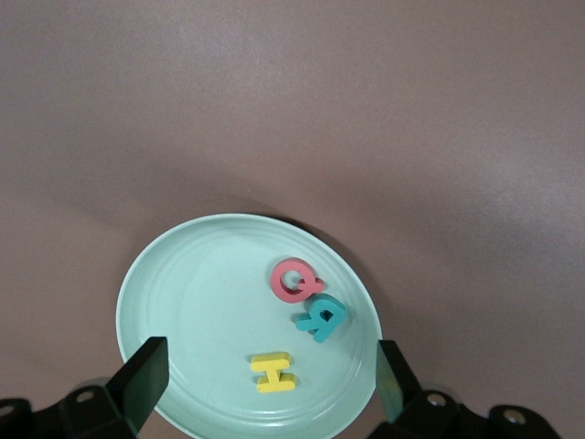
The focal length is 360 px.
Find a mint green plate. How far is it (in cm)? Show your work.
Pixel: (196, 290)
Endpoints: (117, 326), (379, 326)
Span in the image = 379 − 117 = 262 px
True span ≈ 19.4 cm
Depth = focal length × true span ÷ span in the image = 360 × 19.4 ÷ 262 = 26.7 cm
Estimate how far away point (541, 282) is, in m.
0.25
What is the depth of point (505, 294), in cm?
25.4
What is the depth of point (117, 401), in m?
0.11
